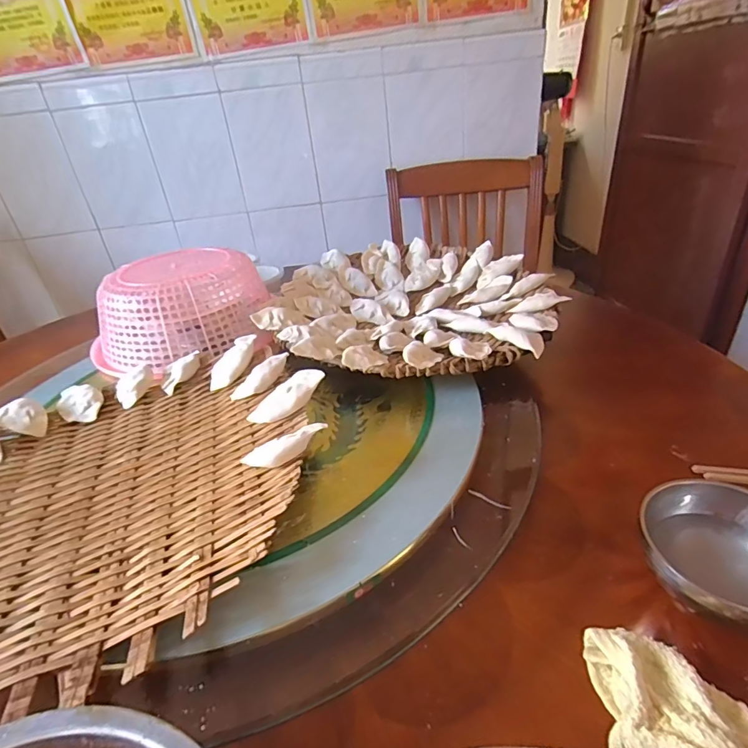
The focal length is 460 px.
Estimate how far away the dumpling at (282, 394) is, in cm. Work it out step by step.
Opposite edges: (252, 423), (322, 371)
Real size ≈ 8.5 cm
Size in the image = sqrt((322 - 252)^2 + (423 - 371)^2) = 87 px
Depth = focal length * real size / size in the image = 460 * 8.5 / 87 = 44.9 cm
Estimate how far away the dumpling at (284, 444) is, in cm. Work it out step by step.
Opposite edges: (246, 465), (328, 425)
Real size ≈ 7.7 cm
Size in the image = sqrt((328 - 246)^2 + (465 - 425)^2) = 91 px
Depth = focal length * real size / size in the image = 460 * 7.7 / 91 = 38.9 cm
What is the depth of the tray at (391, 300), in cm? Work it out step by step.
Opposite edges: (254, 325), (570, 298)
Real size ≈ 44.6 cm
Size in the image = sqrt((570 - 254)^2 + (325 - 298)^2) = 317 px
Depth = focal length * real size / size in the image = 460 * 44.6 / 317 = 64.7 cm
